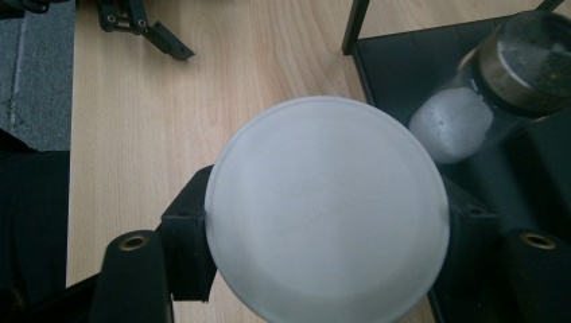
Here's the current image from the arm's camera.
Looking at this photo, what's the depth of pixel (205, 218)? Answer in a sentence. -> In this image, the depth of pixel (205, 218) is roughly 7.4 centimetres.
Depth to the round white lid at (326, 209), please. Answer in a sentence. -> The camera depth at the round white lid at (326, 209) is 7.4 centimetres.
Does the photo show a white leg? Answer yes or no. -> No
